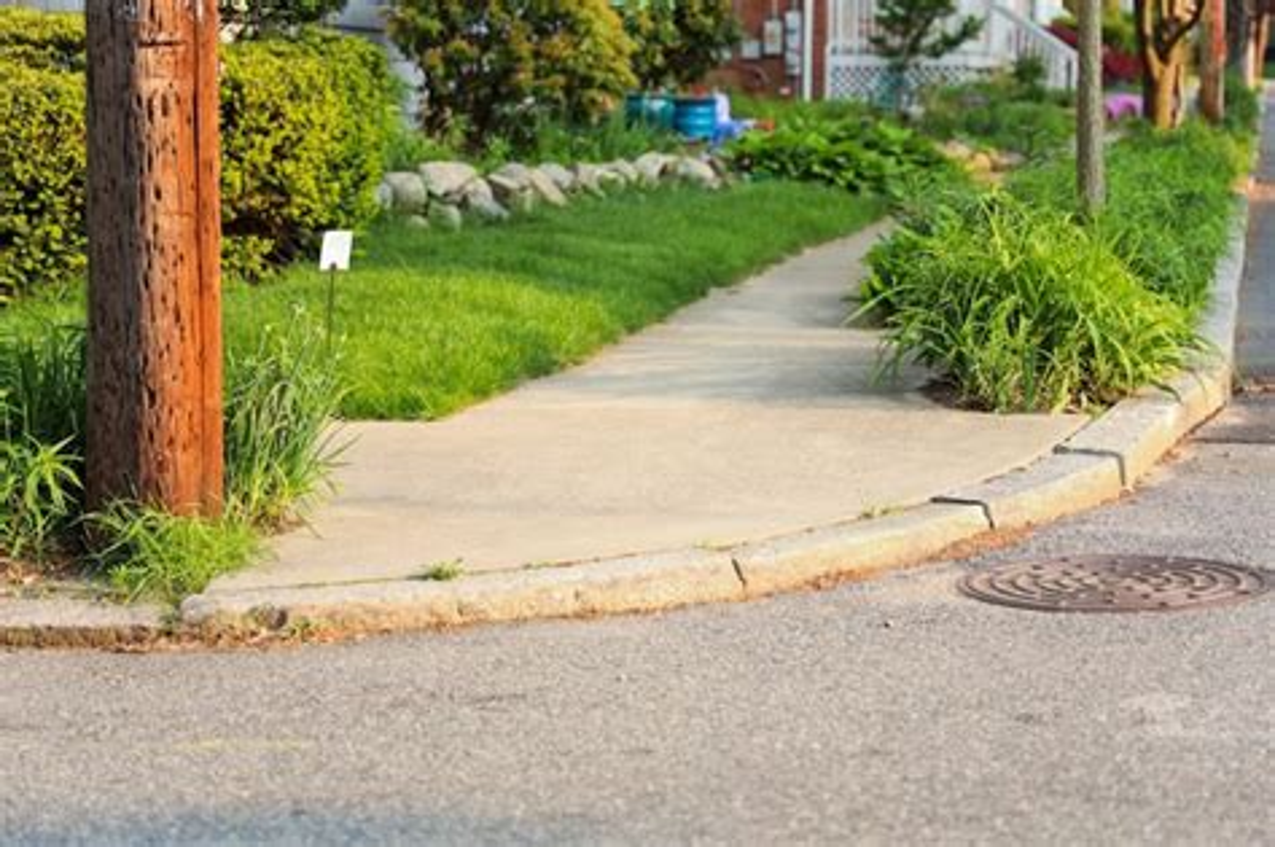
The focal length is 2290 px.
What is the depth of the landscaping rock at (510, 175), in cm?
1621.1
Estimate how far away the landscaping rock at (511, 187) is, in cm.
1582.8
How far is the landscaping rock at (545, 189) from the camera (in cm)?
1629.7
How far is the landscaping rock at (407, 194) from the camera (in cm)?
1481.2
